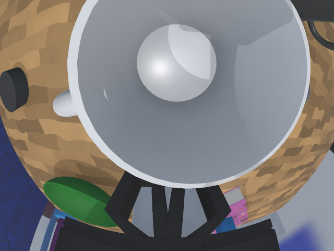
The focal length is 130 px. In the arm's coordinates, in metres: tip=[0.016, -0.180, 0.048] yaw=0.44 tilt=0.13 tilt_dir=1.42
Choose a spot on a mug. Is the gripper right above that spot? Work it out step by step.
Mug: at (192, 82)
Going straight down, the gripper lands at: (167, 127)
Offset right in the picture ≈ 0.022 m
Offset up in the picture ≈ 0.047 m
Picture right, in the arm's axes = (cos(yaw), sin(yaw)) = (cos(0.44), sin(0.44)) = (0.905, 0.426)
Picture up, in the arm's axes = (-sin(yaw), cos(yaw)) = (-0.426, 0.905)
Move = offset right × picture right + offset up × picture up = 0.022 × (0.905, 0.426) + 0.047 × (-0.426, 0.905) = (0.000, 0.052) m
New position = tip + move = (0.016, -0.180) + (0.000, 0.052) = (0.016, -0.128) m
Distance to move = √(0.000² + 0.052²) = 0.052 m
Lined up (within 0.02 m)? 0.052 ≥ 0.02, so no
